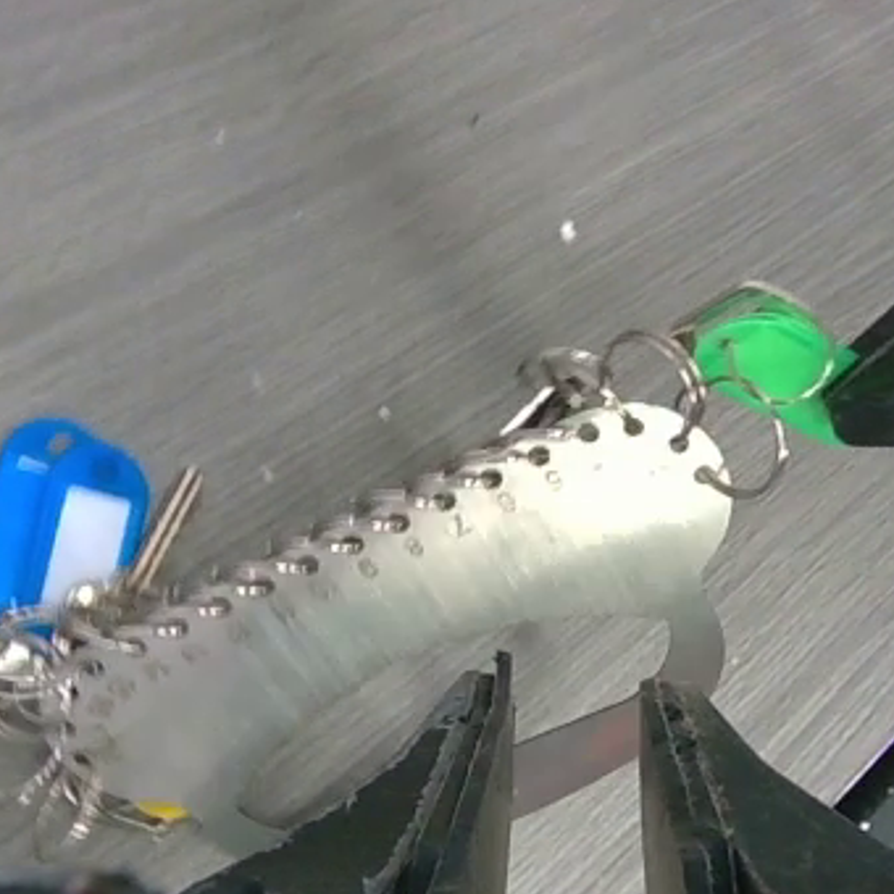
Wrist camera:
**Question:** Which direction, right or left, would a robot push the blue-headed key at pixel x=56, y=519 to get it to the green key at pixel x=766, y=356?
**Answer:** right

**Question:** To get to the blue-headed key at pixel x=56, y=519, what vertical direction in the photo does the green key at pixel x=766, y=356 need to move in?
**Answer:** down

**Question:** After the gripper moves 200 mm in its pointing direction, are the fingertips short of the point level with the blue-headed key at pixel x=56, y=519?
**Answer:** No

